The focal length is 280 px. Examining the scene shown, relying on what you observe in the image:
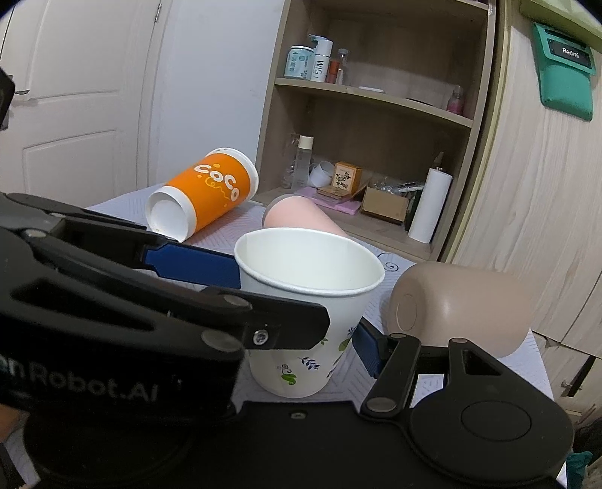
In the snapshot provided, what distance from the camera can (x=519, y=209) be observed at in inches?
15.44

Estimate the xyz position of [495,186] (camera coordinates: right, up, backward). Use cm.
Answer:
(35.9, 13.5, -40.1)

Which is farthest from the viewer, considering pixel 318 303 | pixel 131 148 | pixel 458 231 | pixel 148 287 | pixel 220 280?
pixel 131 148

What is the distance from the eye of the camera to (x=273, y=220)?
253 millimetres

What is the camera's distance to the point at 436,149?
690 millimetres

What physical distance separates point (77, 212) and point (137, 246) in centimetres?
3.7

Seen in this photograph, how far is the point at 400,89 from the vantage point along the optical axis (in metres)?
0.67

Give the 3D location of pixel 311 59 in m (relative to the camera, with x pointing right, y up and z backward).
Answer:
(0.033, 0.467, -0.528)

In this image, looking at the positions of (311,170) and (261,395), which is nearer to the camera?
(261,395)

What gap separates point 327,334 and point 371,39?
894 millimetres

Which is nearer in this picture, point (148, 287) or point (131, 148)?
point (148, 287)

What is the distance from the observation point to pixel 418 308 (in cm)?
16.2

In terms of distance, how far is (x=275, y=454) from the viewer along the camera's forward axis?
43mm

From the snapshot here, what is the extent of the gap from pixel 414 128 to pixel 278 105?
15.54 inches

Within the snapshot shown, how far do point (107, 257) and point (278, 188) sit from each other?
69.3cm

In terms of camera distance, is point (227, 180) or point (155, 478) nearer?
point (155, 478)

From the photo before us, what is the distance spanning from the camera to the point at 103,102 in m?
0.83

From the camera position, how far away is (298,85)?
545 millimetres

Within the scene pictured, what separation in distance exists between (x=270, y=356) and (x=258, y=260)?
4.6 centimetres

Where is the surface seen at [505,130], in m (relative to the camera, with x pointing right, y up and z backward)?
(0.367, 0.230, -0.353)

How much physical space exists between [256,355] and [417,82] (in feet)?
2.75

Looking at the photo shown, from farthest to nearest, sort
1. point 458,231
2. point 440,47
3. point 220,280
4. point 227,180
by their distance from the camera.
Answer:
point 440,47 → point 458,231 → point 227,180 → point 220,280

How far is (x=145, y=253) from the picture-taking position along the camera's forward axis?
0.12 meters
